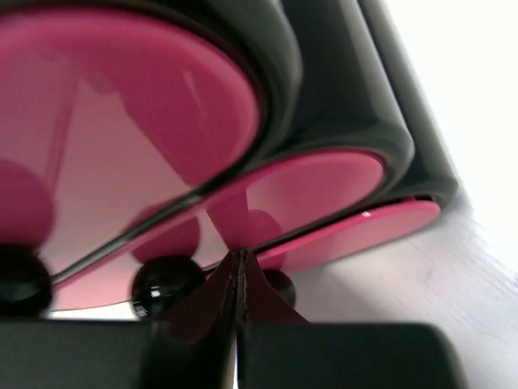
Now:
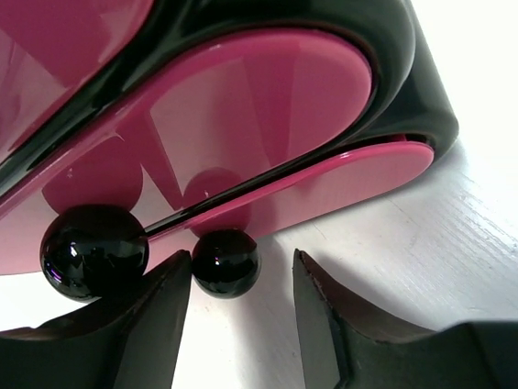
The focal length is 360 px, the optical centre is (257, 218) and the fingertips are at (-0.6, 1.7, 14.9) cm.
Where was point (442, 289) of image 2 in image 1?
[456, 318]
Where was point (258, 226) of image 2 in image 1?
[293, 264]
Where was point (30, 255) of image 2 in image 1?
[113, 293]
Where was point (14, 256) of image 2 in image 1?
[100, 294]
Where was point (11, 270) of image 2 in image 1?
[96, 304]
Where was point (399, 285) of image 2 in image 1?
[418, 314]
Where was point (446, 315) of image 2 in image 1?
[460, 339]
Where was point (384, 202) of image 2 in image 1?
[403, 242]
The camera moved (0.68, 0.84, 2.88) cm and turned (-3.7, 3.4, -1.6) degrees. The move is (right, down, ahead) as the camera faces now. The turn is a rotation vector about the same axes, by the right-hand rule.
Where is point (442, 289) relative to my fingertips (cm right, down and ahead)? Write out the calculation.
Same point in image 1: (456, 318)
Lens distortion: small
Corrected for the turn = (456, 318) rotated by (3.7, -3.4, 1.6) degrees = (424, 296)
Disparity in x = 424 − 442 = -18 px
Pixels from centre = 424 − 257 = 167 px
Depth = (focal length × move right − pixels from centre × move ahead) / disparity = (360 × 0.68 − 167 × 2.88) / (-18) = (244.8 − 480.96) / (-18) = -236.16 / (-18) = 13.1 cm
Right of the camera = (x − centre x) × depth / focal length = (442 − 257) × 13.1 / 360 = 6.7 cm
Down from the camera = (y − centre y) × depth / focal length = (289 − 218) × 13.1 / 360 = 2.6 cm
From the fingertips = (right, down, depth) − fingertips = (6.7, 2.6, 13.1) − (-0.6, 1.7, 14.9) = (7.3, 0.9, -1.8) cm
Is that point where the fingertips would close? no
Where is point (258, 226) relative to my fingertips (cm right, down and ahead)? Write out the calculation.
Same point in image 1: (293, 264)
Lens distortion: small
Corrected for the turn = (293, 264) rotated by (3.7, -3.4, 1.6) degrees = (270, 241)
Disparity in y = 241 − 226 = 15 px
Pixels from centre = 241 − 218 = 23 px
Depth = (focal length × move down − pixels from centre × move ahead) / disparity = (360 × 0.84 − 23 × 2.88) / 15 = (302.4 − 66.24) / 15 = 236.16 / 15 = 15.7 cm
Right of the camera = (x − centre x) × depth / focal length = (258 − 257) × 15.7 / 360 = 0.0 cm
Down from the camera = (y − centre y) × depth / focal length = (226 − 218) × 15.7 / 360 = 0.3 cm
From the fingertips = (right, down, depth) − fingertips = (0.0, 0.3, 15.7) − (-0.6, 1.7, 14.9) = (0.6, -1.4, 0.8) cm
Is that point where the fingertips would close? no
